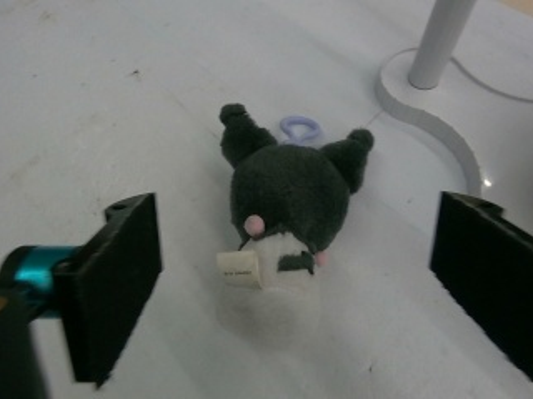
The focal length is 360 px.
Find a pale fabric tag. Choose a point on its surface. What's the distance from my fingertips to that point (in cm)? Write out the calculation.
Where the fingertips would meet: at (286, 220), depth ≈ 11.2 cm
Pale fabric tag: at (237, 263), depth ≈ 14.9 cm
Forward = object depth - fingertip depth = 14.9 - 11.2 = 3.7 cm
Right of the fingertips ≈ -1.7 cm
Down from the fingertips ≈ 2.0 cm
Straight-line distance = sqrt(forward^2 + right^2 + down^2) = sqrt(3.7^2 + (-1.7)^2 + 2.0^2) = 4.5 cm
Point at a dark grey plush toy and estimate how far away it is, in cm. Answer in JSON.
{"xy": [295, 182], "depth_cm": 17.4}
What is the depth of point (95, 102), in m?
0.277
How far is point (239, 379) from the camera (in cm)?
18.4
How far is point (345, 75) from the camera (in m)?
0.266
